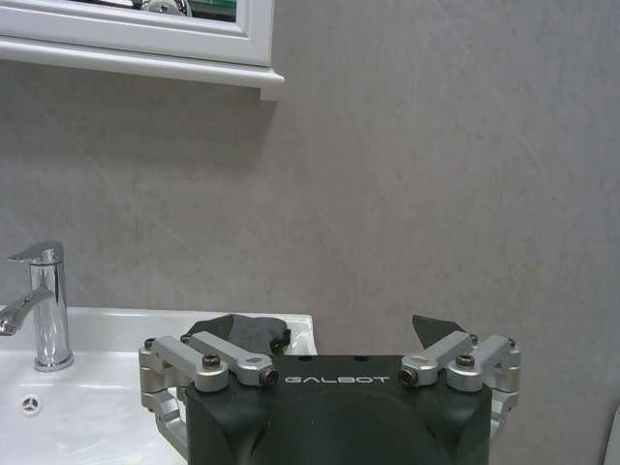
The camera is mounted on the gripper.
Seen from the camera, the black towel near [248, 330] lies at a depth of 0.586 metres.
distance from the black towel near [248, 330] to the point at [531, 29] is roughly 0.703 metres
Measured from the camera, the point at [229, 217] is 0.631 metres away.
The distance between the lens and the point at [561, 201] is 0.703 metres.
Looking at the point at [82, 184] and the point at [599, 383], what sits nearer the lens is the point at [82, 184].
